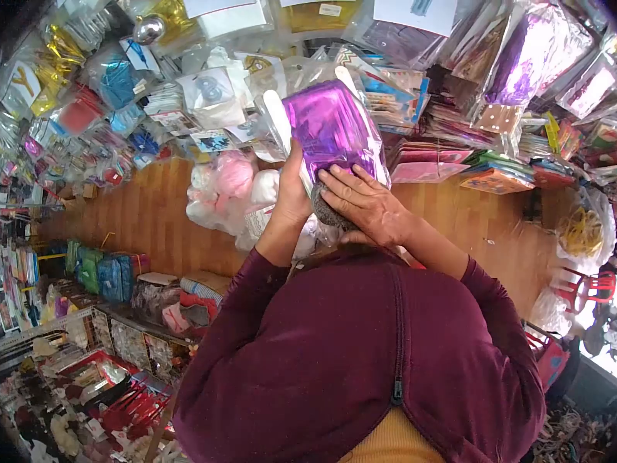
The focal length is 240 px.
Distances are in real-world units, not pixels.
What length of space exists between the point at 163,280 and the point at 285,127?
150.9cm

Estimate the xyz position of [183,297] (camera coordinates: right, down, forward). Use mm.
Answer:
(-648, 342, 1075)

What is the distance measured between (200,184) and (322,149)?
3.442ft

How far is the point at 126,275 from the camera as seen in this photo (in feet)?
3.981

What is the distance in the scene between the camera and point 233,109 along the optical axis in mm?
508

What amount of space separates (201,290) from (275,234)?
0.917 m

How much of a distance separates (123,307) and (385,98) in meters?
1.811

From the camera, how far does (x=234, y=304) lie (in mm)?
343

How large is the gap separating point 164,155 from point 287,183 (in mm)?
1350

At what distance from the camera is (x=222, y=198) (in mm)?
1217

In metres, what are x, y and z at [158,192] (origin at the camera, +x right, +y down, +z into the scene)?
(-1.105, -0.286, 1.471)

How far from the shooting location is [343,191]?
1.080ft

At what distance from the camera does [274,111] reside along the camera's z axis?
0.291m

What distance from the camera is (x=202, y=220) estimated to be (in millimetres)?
1192

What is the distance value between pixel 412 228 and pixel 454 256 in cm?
8.4

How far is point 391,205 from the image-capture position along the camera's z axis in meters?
0.345

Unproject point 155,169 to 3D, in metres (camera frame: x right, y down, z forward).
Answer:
(-1.131, -0.462, 1.447)

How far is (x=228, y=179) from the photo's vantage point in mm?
1128
